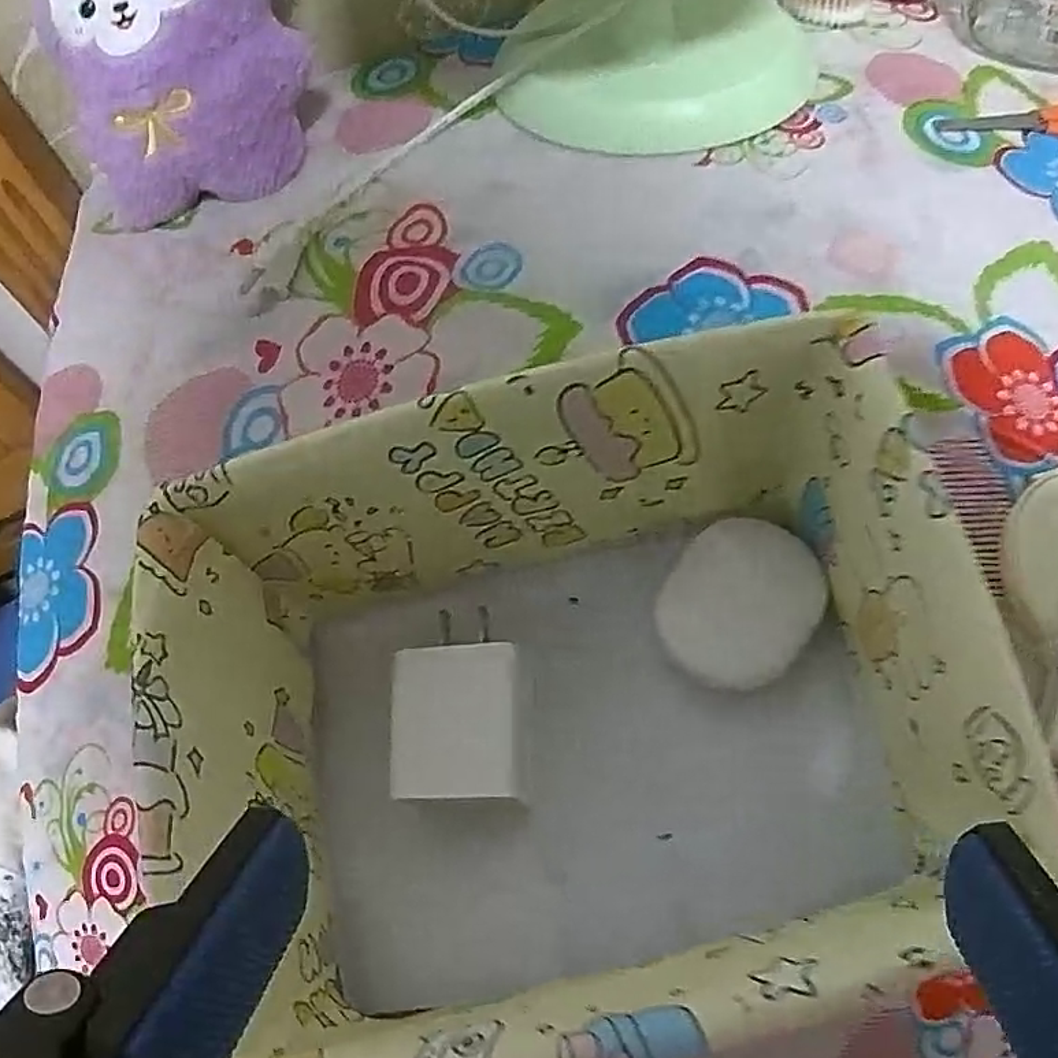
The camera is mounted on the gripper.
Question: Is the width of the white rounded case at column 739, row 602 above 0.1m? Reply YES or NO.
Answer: NO.

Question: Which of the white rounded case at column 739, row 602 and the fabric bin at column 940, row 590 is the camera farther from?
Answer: The white rounded case.

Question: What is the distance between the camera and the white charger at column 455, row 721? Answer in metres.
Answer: 0.238m.

